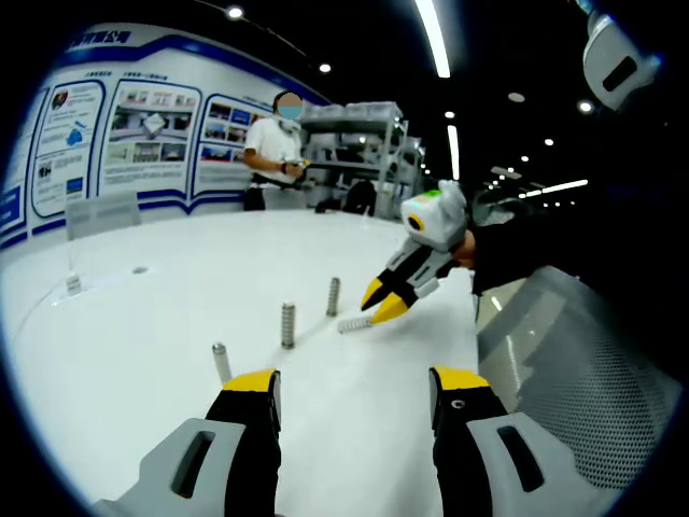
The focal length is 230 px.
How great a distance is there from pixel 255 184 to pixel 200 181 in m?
0.948

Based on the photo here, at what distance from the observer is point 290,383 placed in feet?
0.648

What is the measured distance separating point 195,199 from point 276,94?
5.465 feet

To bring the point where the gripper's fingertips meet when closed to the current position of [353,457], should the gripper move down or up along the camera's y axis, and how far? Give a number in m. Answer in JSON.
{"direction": "down", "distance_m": 0.091}

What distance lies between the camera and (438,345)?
11.53 inches

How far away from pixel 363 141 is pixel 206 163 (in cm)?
256.3

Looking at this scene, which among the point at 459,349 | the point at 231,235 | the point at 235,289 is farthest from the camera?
the point at 231,235

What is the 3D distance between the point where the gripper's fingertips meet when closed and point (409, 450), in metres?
0.108

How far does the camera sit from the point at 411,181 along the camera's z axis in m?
3.508

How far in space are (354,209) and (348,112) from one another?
4.013 ft

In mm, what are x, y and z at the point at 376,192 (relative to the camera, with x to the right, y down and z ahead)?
(271, -764, 2318)

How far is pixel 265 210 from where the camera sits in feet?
4.702

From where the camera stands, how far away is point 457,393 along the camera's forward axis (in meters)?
0.075

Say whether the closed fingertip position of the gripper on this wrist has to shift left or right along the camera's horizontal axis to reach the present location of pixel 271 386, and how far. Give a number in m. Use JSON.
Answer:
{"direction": "left", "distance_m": 0.038}

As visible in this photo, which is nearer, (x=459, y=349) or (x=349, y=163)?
(x=459, y=349)

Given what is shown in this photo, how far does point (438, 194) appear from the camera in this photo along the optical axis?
0.262 meters

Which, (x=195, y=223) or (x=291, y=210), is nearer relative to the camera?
(x=195, y=223)

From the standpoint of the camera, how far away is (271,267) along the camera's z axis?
1.556ft

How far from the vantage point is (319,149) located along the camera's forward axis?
252.1cm

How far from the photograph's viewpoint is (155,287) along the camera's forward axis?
0.293m

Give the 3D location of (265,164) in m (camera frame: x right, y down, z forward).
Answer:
(-0.563, -0.663, 1.332)

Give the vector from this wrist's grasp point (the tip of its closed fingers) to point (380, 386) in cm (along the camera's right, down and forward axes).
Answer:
(2.8, 6.8, 9.7)

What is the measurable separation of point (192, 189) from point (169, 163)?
0.391 m

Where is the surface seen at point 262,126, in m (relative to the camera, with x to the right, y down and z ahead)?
(-0.619, -0.967, 1.302)

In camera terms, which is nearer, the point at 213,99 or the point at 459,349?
the point at 459,349

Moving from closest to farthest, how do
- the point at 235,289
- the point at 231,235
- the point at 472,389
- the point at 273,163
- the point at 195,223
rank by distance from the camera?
1. the point at 472,389
2. the point at 235,289
3. the point at 231,235
4. the point at 195,223
5. the point at 273,163

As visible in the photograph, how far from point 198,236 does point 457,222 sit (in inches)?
28.22
